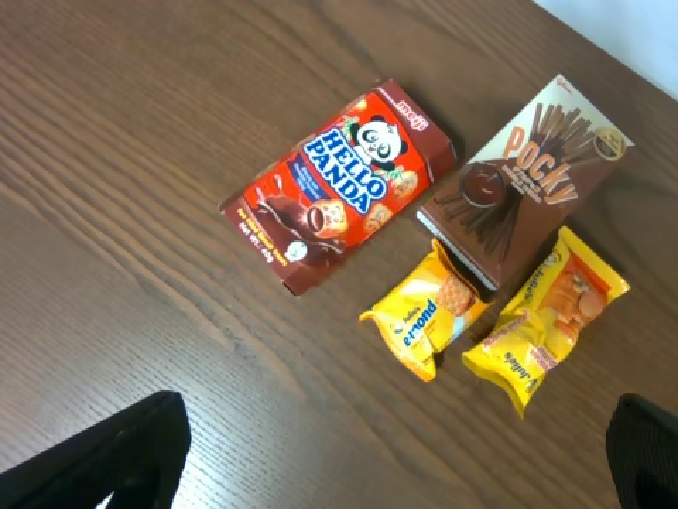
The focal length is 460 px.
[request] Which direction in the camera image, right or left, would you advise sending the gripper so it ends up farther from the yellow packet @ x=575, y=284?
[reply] left
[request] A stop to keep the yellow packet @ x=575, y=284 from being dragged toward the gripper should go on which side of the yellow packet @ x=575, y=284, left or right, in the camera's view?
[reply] left
